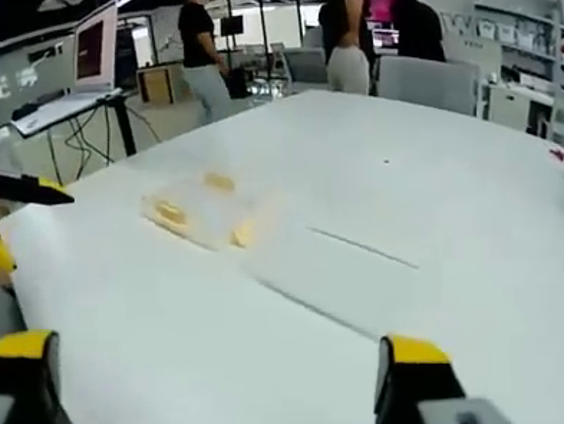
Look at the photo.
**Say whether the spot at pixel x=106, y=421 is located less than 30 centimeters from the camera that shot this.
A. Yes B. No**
A.

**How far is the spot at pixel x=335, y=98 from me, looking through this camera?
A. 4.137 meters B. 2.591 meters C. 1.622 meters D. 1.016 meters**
D.

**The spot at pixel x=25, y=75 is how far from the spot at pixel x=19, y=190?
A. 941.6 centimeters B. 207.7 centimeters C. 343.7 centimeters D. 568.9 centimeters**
D.

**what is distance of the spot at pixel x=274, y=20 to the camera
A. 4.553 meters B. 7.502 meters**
A.

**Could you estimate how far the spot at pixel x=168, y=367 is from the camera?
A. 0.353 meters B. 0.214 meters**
B.

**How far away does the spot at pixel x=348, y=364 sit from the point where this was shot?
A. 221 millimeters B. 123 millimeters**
A.

